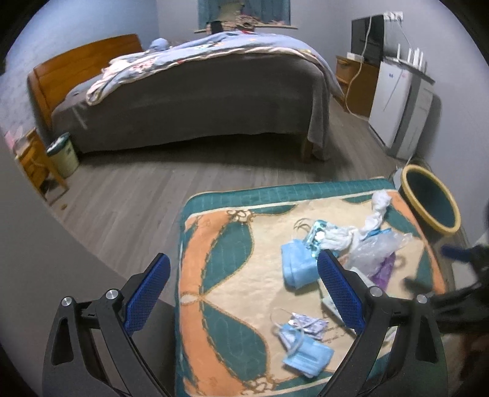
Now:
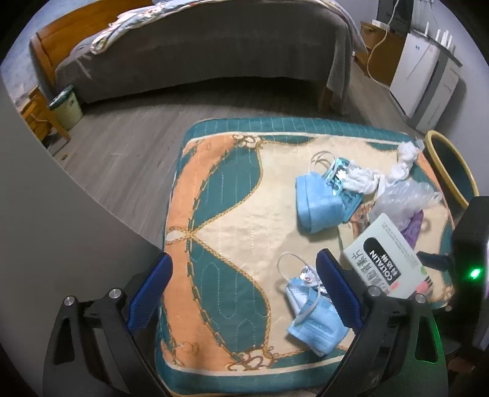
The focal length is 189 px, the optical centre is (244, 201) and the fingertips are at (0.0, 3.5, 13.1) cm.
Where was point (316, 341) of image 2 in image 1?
[306, 368]
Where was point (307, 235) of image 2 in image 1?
[293, 291]
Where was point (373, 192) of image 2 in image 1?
[348, 247]
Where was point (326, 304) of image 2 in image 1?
[310, 340]
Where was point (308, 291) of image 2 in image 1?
[295, 333]
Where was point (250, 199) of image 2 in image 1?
[246, 267]
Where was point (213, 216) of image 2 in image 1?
[218, 282]
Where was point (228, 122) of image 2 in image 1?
[222, 197]
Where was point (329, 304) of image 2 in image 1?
[312, 340]
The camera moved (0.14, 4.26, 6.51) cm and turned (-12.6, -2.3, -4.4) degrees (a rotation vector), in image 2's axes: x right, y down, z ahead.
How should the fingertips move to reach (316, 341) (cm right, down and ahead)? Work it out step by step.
In image 1: (306, 368)
Lens distortion: too large to triangulate
Depth by eye ~ 13.1 cm
Right of the camera ~ 6.7 cm
Down from the camera ~ 13.1 cm
From the fingertips = (right, down, depth) - fingertips = (6.7, 13.1, 13.1) - (0.0, 3.5, 13.1) = (6.7, 9.6, 0.0) cm
Would closing now pinch that exact spot? no
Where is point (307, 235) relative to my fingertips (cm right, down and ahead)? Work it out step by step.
In image 1: (293, 291)
Lens distortion: too large to triangulate
Depth by eye ~ 21.6 cm
Right of the camera ~ 7.6 cm
Down from the camera ~ 4.1 cm
From the fingertips = (right, down, depth) - fingertips = (7.6, 4.1, 21.6) - (0.0, 3.5, 13.1) = (7.6, 0.6, 8.5) cm
Would closing now pinch that exact spot? no
